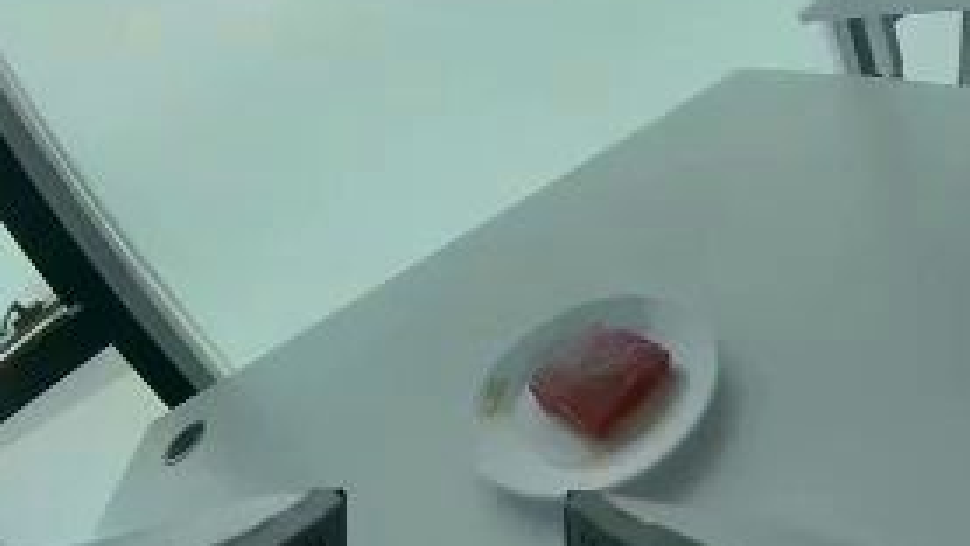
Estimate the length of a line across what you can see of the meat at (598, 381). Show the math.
Physical span ≈ 6.6 cm
Edges: (555, 419), (650, 337)
Apparent span = √((650 − 555)² + (419 − 337)²) = 125 px
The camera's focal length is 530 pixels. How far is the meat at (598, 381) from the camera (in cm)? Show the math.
Depth = focal length × physical span ÷ apparent span = 530 × 6.6 ÷ 125 = 28.0 cm
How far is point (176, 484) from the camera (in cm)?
44.2
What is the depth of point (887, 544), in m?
0.137
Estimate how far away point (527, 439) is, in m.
0.278
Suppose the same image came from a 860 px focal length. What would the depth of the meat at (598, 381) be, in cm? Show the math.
Depth = focal length × physical span ÷ apparent span = 860 × 6.6 ÷ 125 = 45.4 cm
